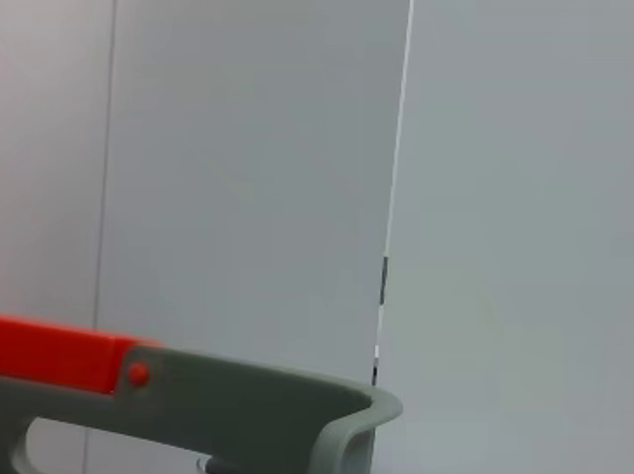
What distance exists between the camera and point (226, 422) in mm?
392

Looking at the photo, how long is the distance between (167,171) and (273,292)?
15.6 cm

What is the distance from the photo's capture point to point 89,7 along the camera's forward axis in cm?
57.2

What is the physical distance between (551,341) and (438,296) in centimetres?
10.5

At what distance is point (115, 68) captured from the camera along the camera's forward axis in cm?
59.4

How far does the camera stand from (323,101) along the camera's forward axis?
810mm

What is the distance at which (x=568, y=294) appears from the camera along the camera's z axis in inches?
34.09

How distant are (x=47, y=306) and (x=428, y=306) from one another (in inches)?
16.84

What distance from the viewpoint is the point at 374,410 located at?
32.2 cm

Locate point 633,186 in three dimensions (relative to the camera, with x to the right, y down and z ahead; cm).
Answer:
(25.3, -4.0, 84.6)

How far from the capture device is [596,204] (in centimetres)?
85.7

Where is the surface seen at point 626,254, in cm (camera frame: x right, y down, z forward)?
(24.9, 1.4, 84.8)

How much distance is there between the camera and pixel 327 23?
2.632ft

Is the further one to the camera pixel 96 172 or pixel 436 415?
pixel 436 415

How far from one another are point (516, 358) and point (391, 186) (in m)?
0.185

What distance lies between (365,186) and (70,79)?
0.367 m

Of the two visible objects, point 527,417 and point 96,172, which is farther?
point 527,417

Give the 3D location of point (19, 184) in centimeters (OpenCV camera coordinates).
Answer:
(-14.8, -2.6, 53.8)

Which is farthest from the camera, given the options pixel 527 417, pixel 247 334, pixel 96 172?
pixel 527 417

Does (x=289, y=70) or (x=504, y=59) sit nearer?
(x=289, y=70)

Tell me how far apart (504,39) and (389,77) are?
0.100 m

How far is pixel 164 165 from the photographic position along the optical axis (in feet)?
2.099

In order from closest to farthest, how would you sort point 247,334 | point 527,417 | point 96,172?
point 96,172
point 247,334
point 527,417
